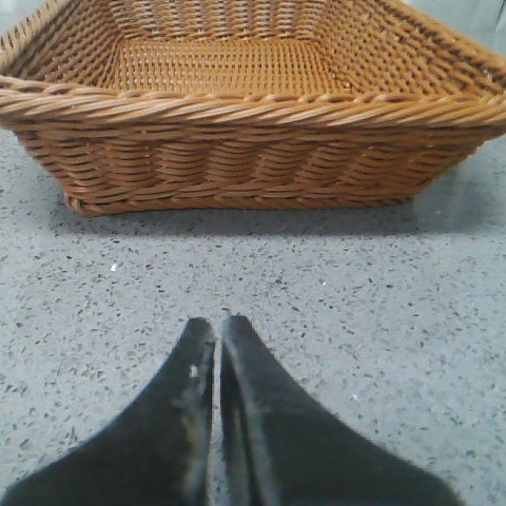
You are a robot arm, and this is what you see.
How far in the gripper's pointing direction does the brown basket at pixel (159, 104) lie beyond the fingertips, in cm? approximately 9.4 centimeters
Self-check: in my camera frame, up or down to aim at the brown basket at pixel (159, 104)? up
Left/right offset of the brown basket at pixel (159, 104) with respect to the end effector, in cm? 1.8 centimeters to the left
